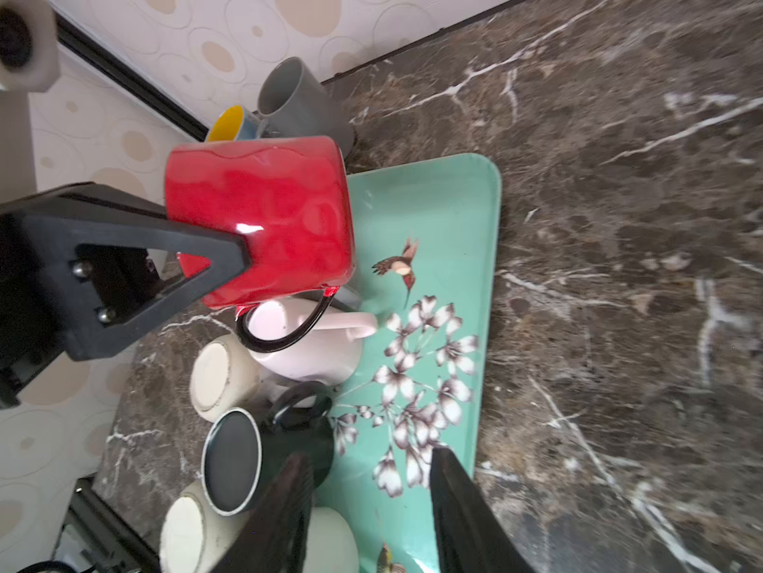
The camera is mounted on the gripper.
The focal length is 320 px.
Question: To move the red mug at x=264, y=189 off the picture by the shortest route, should it be slid right or left?
Answer: left

Question: If the gripper visits the cream mug at x=325, y=355 and then comes home, is the outward part of the trip rightward as seen from the wrist camera?
Answer: no

Question: Using the usual image convention with the origin at the top-left corner, which has a smaller row index: the cream mug at x=325, y=355 or the grey mug at x=296, y=106?
Answer: the grey mug

Question: Pulled directly away from the camera, would the grey mug at x=296, y=106 lead the way ahead of the red mug at x=264, y=189?
Answer: yes

Question: Would the black mug at x=249, y=446 need a longer hook than the red mug at x=264, y=189 to pull it in to the camera?
Answer: yes

